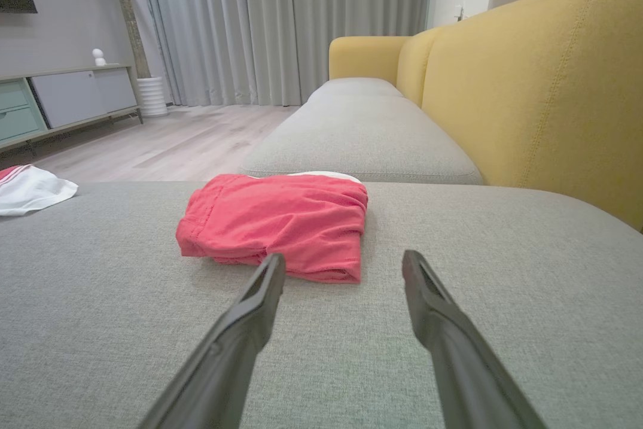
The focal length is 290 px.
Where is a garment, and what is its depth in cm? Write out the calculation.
Location: (292, 215)
Opposite edges: (185, 213), (362, 233)
Size in pixels = sqrt((362 - 185)**2 + (233 - 213)**2) = 178 px
Real size ~ 15.9 cm
Distance from the camera = focal length * real size / size in pixels = 290 * 15.9 / 178 = 25.9 cm
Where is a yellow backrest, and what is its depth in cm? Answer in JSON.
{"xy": [571, 81], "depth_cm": 46.7}
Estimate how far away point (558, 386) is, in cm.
17.5
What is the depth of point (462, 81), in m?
0.874
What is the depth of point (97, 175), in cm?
157.8
